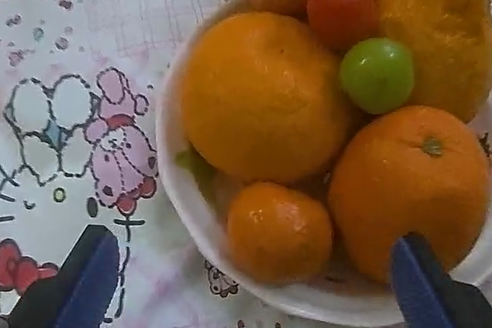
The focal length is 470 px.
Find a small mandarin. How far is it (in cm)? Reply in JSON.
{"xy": [279, 233], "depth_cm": 17.6}
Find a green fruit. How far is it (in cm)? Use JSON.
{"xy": [376, 74], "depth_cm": 17.8}
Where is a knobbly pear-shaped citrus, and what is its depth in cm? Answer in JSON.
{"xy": [441, 39], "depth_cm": 19.1}
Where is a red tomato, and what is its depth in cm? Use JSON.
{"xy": [342, 8], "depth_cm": 18.4}
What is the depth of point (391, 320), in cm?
17.8
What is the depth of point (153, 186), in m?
0.224
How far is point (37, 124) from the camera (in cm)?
23.4
